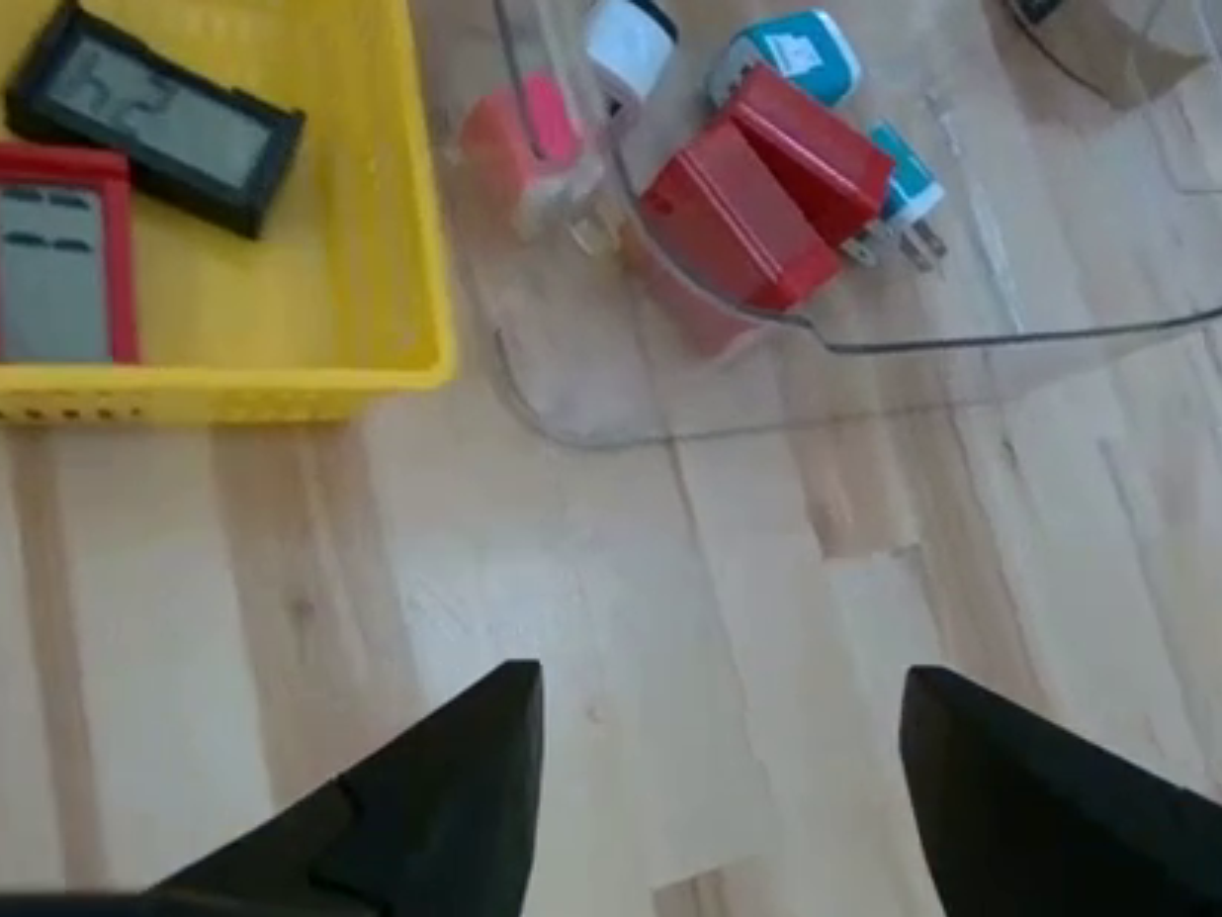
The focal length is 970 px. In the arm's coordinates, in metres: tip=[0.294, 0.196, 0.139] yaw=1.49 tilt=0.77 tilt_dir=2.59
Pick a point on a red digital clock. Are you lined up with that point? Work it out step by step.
Red digital clock: pixel (45, 194)
Where the gripper would land, going straight down: (427, 785)
Gap right in the picture ≈ -0.106 m
Gap up in the picture ≈ 0.132 m
Picture right, in the arm's axes = (cos(yaw), sin(yaw)) = (cos(1.49), sin(1.49)) = (0.081, 0.997)
Picture up, in the arm's axes = (-sin(yaw), cos(yaw)) = (-0.997, 0.081)
Move = gap right · picture right + gap up · picture up = -0.106 · (0.081, 0.997) + 0.132 · (-0.997, 0.081) = (-0.140, -0.095) m
Goal = tip + move = (0.294, 0.196) + (-0.140, -0.095) = (0.154, 0.101) m
Length of the move = √((-0.140)² + (-0.095)²) = 0.169 m
Lined up (within 0.02 m)? 0.169 ≥ 0.02, so no
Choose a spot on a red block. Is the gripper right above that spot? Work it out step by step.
Red block: pixel (823, 158)
Where the gripper would land, going straight down: (427, 785)
Gap right in the picture ≈ 0.095 m
Gap up in the picture ≈ 0.185 m
Picture right, in the arm's axes = (cos(yaw), sin(yaw)) = (cos(1.49), sin(1.49)) = (0.081, 0.997)
Picture up, in the arm's axes = (-sin(yaw), cos(yaw)) = (-0.997, 0.081)
Move = gap right · picture right + gap up · picture up = 0.095 · (0.081, 0.997) + 0.185 · (-0.997, 0.081) = (-0.177, 0.110) m
Goal = tip + move = (0.294, 0.196) + (-0.177, 0.110) = (0.117, 0.306) m
Length of the move = √((-0.177)² + 0.110²) = 0.208 m
Lined up (within 0.02 m)? 0.208 ≥ 0.02, so no
